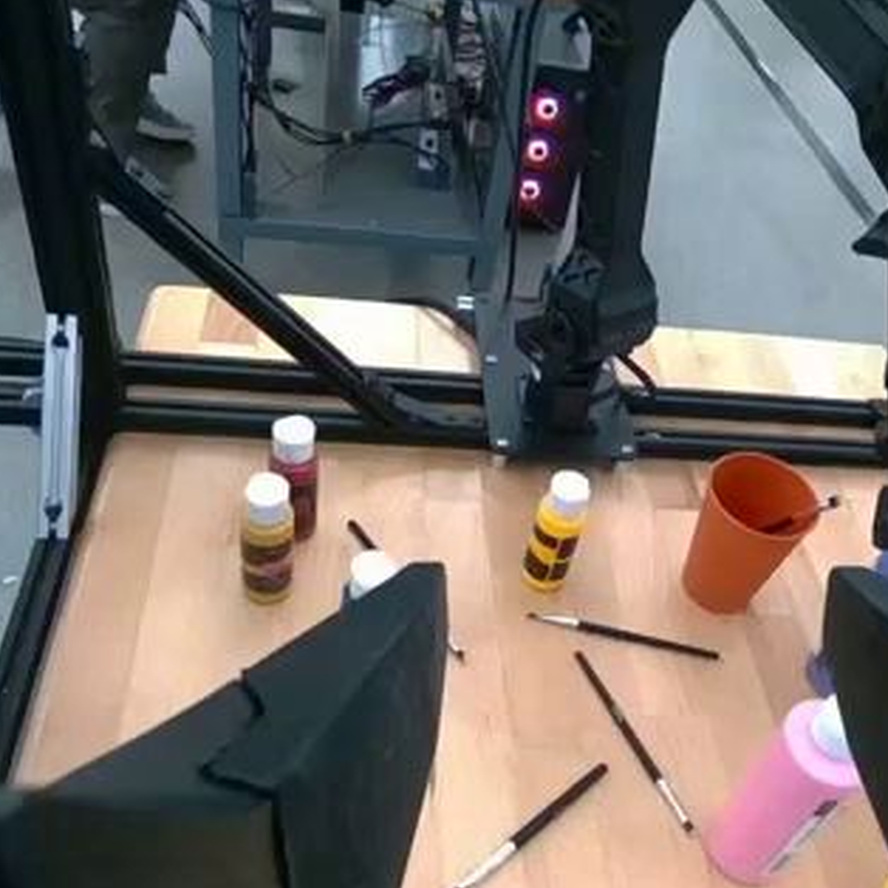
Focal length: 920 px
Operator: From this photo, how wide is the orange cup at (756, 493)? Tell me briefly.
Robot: The breadth of the orange cup at (756, 493) is about 7 centimeters.
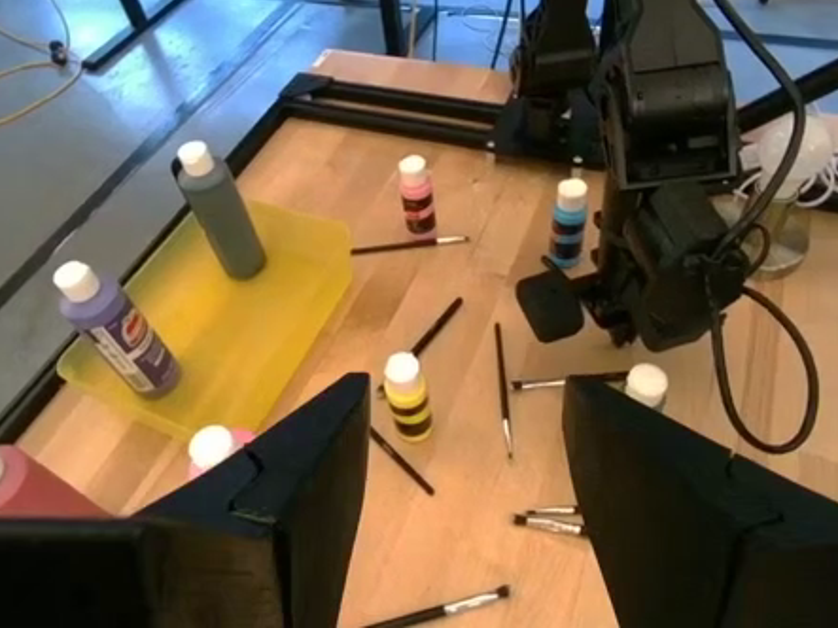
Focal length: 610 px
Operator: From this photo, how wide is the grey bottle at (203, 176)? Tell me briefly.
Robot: The breadth of the grey bottle at (203, 176) is about 5 centimeters.
